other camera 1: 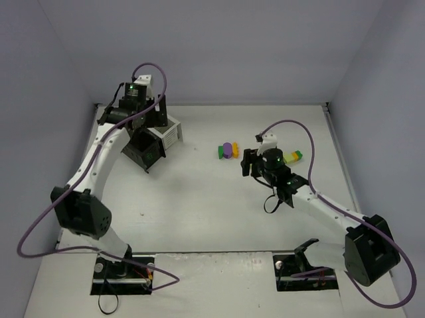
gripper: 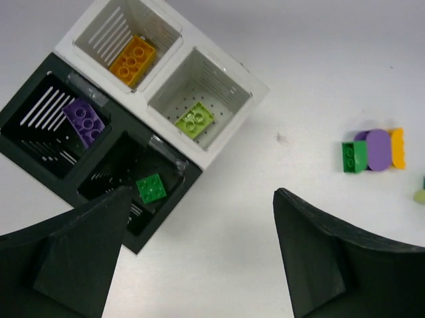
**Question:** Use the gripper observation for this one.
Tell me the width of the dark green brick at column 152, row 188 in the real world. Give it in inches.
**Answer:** 1.2 inches

